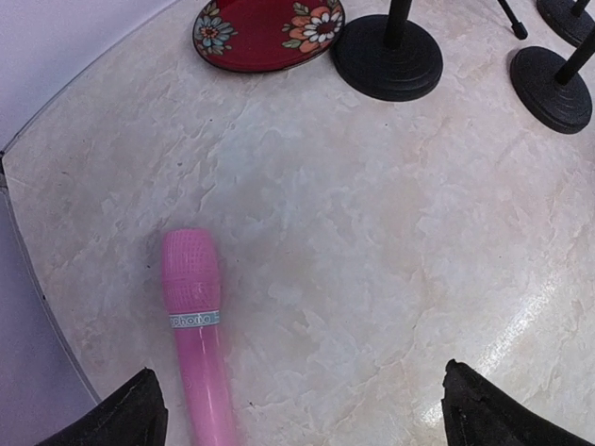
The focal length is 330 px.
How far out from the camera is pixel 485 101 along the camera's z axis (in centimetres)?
27.9

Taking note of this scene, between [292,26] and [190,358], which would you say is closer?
[190,358]

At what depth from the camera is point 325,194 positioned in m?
0.27

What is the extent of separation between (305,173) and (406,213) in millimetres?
89

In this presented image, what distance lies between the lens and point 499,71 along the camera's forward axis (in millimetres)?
287

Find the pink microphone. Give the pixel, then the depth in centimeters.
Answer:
(194, 327), 21.8 centimeters

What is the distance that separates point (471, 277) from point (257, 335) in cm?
17.5

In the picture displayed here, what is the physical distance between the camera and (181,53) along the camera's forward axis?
31.9 centimetres

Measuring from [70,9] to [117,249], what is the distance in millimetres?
296

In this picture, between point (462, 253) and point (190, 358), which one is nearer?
point (190, 358)

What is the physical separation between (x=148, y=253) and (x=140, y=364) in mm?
97

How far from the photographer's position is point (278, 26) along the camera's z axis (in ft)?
1.01

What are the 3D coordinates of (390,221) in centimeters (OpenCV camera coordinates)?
(7.4, -0.2, 25.8)

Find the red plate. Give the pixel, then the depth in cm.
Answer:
(265,21), 31.2 cm

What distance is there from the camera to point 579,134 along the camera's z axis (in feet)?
0.87

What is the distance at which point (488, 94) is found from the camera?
281 mm

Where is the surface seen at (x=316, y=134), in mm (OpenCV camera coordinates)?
(16, -76, 281)

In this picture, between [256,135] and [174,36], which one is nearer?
[256,135]

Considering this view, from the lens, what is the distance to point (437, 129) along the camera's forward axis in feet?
0.90
